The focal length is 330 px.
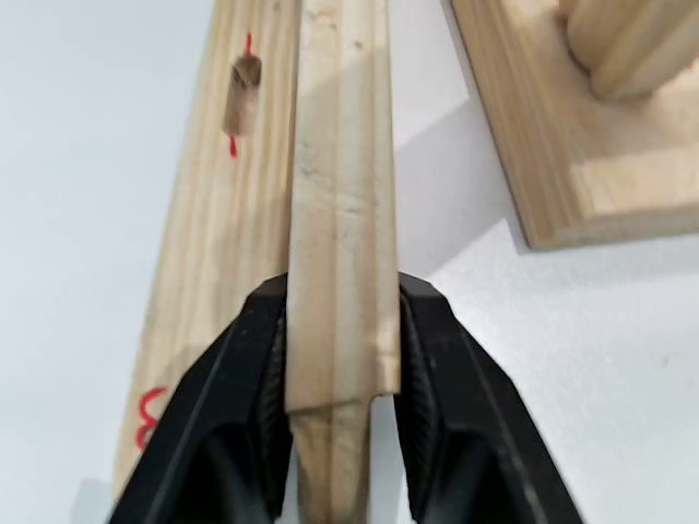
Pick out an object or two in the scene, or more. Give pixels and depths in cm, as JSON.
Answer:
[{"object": "slotted leg", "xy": [217, 217], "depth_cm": 10.7}, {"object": "narrow wooden bar", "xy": [339, 198], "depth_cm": 7.8}]

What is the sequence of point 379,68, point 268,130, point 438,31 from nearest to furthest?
point 379,68, point 268,130, point 438,31

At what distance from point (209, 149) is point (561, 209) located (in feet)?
0.372

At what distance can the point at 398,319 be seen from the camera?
0.069 metres

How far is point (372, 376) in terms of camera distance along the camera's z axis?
2.59 inches

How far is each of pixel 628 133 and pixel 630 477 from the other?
3.75 inches

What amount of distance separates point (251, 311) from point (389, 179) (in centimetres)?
4.4

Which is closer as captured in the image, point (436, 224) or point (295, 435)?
point (295, 435)

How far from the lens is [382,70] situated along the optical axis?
0.088 meters

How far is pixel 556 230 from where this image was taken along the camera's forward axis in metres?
0.099

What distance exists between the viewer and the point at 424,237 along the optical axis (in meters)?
0.113

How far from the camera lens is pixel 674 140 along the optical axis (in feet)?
0.302

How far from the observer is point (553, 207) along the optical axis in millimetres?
99

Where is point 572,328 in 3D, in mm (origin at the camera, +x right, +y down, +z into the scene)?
(70, 18, 103)

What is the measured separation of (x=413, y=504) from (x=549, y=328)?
68 millimetres

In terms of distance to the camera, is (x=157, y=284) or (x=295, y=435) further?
(x=157, y=284)

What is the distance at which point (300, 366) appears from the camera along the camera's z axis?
67 mm

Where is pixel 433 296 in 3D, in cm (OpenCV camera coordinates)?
(2.0, 0.6, 7.6)
